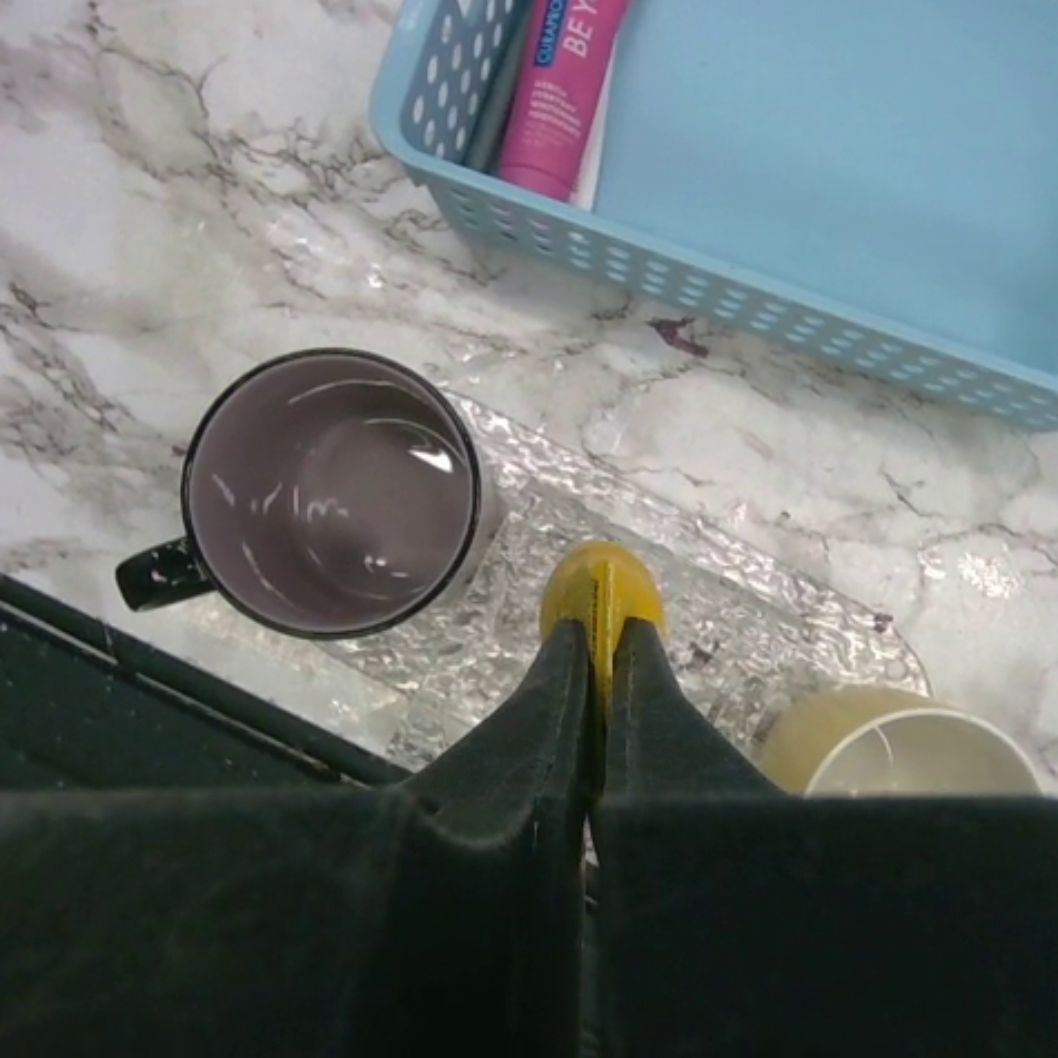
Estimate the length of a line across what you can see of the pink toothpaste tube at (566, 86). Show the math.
True size ≈ 3.0 cm
Edge pixels: (521, 73), (598, 96)
Size in the image = √((598 - 521)² + (96 - 73)²) = 80 px
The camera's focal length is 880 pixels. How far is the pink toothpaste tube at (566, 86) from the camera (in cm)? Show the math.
Distance = focal length × true size / size in the image = 880 × 3.0 / 80 = 33.0 cm
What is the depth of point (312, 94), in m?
0.36
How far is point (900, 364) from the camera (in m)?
0.33
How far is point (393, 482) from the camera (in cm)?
34.3
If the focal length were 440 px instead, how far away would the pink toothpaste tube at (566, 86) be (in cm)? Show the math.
Distance = focal length × true size / size in the image = 440 × 3.0 / 80 = 16.5 cm
